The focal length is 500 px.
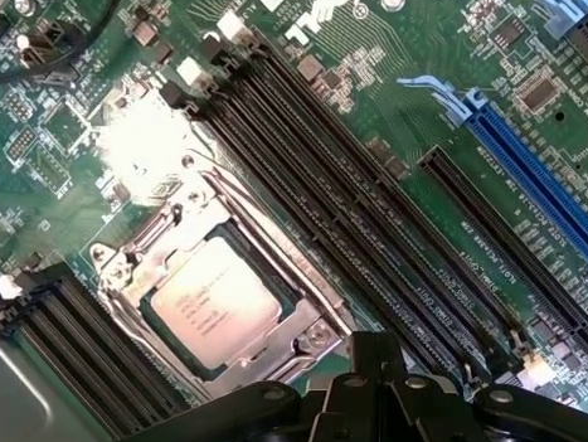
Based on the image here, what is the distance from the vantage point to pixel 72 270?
214 mm

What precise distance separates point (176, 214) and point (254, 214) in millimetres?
30

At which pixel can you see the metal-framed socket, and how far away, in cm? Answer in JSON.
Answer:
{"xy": [131, 272], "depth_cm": 20.0}

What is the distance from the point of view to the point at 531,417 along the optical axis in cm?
9.4

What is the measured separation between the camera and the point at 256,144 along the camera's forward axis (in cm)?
17.9

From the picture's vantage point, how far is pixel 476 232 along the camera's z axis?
0.538 feet

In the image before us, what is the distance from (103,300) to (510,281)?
158mm

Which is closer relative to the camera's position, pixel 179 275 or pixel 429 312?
pixel 429 312

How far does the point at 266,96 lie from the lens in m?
0.174

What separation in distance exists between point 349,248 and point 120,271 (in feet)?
0.302

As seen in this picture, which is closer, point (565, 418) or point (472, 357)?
point (565, 418)

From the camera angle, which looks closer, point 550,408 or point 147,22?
point 550,408

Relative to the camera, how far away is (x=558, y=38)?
14.9 cm

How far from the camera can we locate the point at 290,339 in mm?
185

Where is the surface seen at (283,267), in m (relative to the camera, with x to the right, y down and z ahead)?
(-0.003, 0.017, 0.183)

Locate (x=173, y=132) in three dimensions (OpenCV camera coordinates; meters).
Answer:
(-0.045, -0.033, 0.191)

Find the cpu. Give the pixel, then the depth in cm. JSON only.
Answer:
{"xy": [213, 297], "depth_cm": 18.9}

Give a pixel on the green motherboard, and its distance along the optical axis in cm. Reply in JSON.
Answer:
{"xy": [345, 77], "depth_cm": 17.0}

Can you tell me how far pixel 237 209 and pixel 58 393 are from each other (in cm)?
12.0

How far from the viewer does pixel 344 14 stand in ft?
0.548
